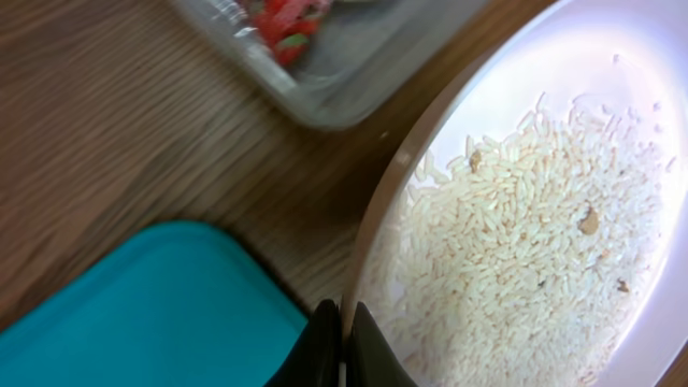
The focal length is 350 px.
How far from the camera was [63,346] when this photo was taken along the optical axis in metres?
0.226

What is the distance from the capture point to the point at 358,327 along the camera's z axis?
0.248 ft

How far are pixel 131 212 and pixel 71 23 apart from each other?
120mm

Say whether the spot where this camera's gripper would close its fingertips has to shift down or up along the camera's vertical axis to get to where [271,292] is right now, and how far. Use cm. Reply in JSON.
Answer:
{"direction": "down", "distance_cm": 3.7}

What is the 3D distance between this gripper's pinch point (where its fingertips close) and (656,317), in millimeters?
149

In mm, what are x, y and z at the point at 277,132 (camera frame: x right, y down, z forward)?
(-44, -42, 245)

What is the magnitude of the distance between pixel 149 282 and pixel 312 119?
15.6 centimetres

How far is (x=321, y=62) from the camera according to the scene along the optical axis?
244mm

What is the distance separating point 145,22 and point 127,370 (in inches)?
9.12

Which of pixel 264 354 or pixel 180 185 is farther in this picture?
pixel 264 354

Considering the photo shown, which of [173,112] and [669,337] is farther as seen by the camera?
[173,112]

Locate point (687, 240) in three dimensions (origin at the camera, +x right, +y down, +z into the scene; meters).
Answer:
(0.145, 0.020, 0.145)

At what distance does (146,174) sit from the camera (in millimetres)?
229

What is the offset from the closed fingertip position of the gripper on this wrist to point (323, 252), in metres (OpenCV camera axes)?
(-0.013, 0.010, 0.167)

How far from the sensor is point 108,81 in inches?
8.56

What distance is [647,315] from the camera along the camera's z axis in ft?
0.492

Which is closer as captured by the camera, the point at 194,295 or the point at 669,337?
the point at 669,337

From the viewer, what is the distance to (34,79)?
0.683 ft

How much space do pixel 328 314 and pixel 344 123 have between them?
19.0 cm

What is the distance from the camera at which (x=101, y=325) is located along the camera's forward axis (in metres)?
0.229

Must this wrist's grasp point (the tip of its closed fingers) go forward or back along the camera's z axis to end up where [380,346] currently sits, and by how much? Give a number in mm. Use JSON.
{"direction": "back", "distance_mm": 28}

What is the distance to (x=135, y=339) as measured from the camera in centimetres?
23.5

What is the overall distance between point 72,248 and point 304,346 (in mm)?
228

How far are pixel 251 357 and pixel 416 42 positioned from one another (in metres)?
0.264

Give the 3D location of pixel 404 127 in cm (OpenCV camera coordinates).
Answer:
(4.8, -4.9, 26.6)
